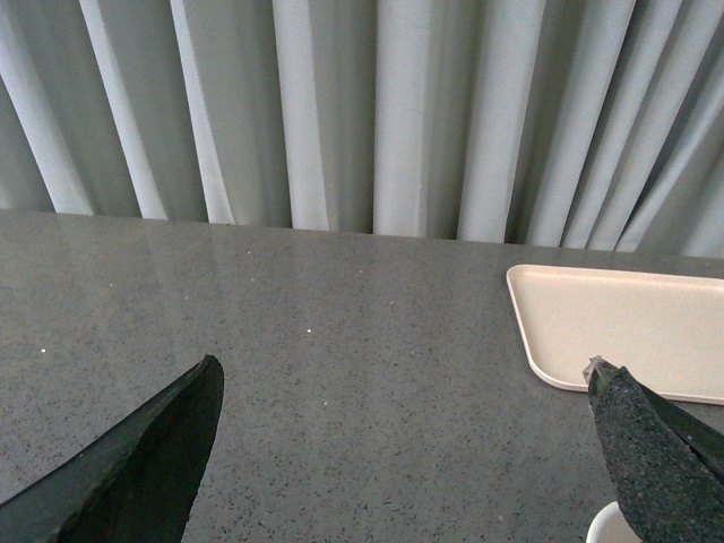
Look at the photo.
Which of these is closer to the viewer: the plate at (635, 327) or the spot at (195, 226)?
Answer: the plate at (635, 327)
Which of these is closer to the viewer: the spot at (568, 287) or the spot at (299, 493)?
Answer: the spot at (299, 493)
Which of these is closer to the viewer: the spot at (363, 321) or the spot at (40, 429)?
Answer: the spot at (40, 429)
